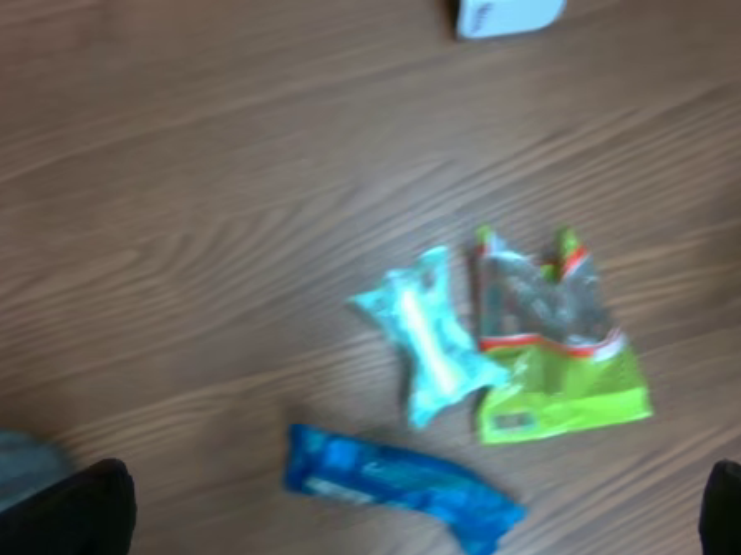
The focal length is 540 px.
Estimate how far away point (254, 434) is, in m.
0.42
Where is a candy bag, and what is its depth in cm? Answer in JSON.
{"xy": [410, 304], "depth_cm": 39.8}
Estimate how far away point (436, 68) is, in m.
0.47
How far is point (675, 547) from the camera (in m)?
0.44
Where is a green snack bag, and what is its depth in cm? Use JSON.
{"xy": [576, 390], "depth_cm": 41.8}
